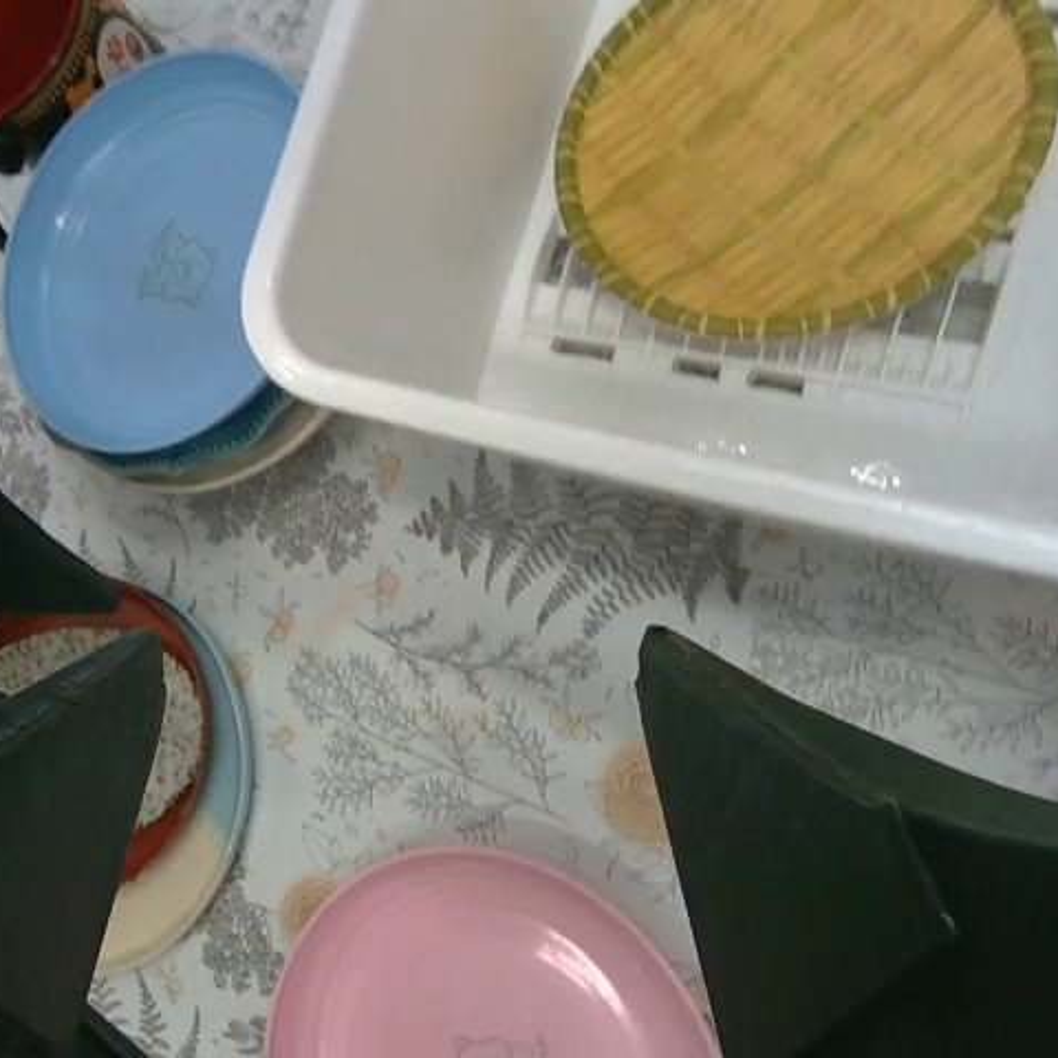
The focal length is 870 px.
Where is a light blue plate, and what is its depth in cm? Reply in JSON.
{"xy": [139, 210], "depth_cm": 44.0}
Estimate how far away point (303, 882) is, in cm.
41.6
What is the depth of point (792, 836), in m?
0.090
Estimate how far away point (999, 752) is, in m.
0.311
